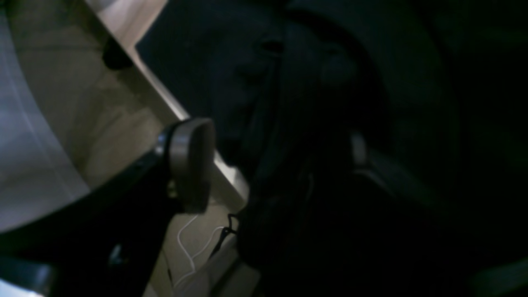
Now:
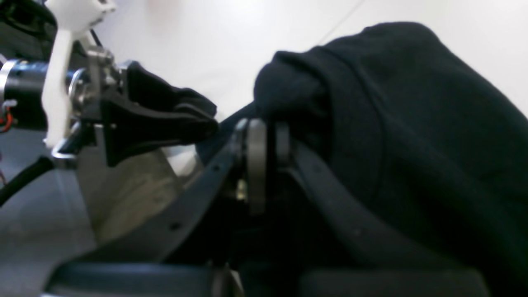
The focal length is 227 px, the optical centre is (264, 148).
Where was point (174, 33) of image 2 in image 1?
out of view
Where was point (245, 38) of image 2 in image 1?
out of view
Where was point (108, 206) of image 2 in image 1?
[87, 144]
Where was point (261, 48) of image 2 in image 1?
out of view
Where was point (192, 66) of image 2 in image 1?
out of view
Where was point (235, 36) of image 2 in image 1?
out of view
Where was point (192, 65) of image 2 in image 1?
out of view
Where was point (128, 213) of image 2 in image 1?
[109, 149]
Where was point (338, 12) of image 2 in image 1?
out of view
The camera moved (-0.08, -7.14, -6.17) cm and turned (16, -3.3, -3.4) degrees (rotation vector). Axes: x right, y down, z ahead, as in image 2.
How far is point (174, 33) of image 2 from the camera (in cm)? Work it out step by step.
Match in image 1: out of view, so can't triangulate
Depth by eye ≈ 30.4 cm
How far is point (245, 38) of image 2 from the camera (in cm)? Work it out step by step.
Match in image 1: out of view, so can't triangulate
Depth by eye ≈ 26.4 cm
